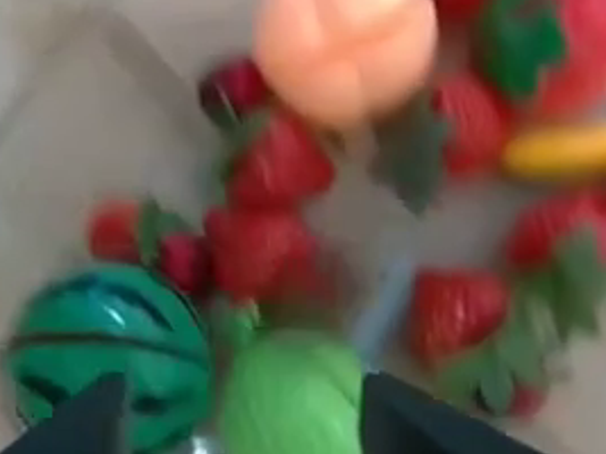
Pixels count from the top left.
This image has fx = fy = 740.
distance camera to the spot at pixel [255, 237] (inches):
8.9
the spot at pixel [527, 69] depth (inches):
8.9
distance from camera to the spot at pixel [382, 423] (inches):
3.9
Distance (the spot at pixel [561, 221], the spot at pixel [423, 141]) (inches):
1.8
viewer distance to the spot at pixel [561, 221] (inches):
9.0
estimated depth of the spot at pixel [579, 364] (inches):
9.8
